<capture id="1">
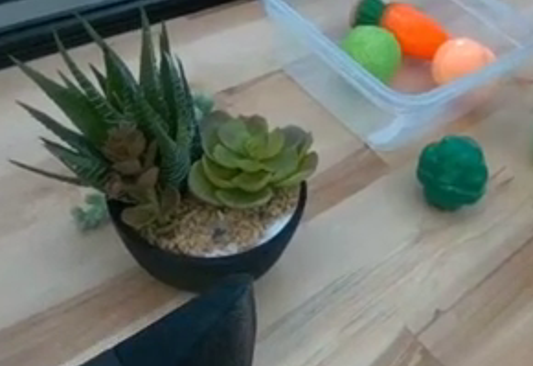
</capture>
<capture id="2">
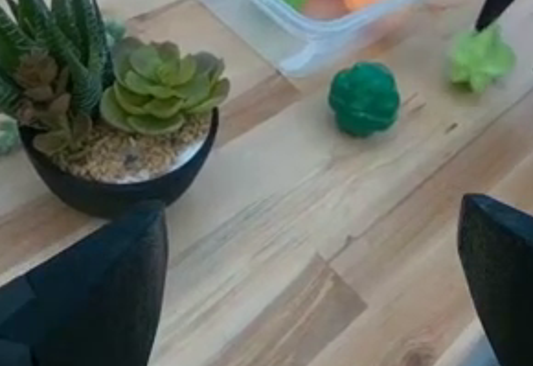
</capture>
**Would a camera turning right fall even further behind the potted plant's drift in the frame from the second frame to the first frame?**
No

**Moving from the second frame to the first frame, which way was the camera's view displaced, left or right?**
Left

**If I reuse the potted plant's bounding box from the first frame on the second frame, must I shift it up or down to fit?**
Up

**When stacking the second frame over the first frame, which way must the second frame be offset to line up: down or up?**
Down

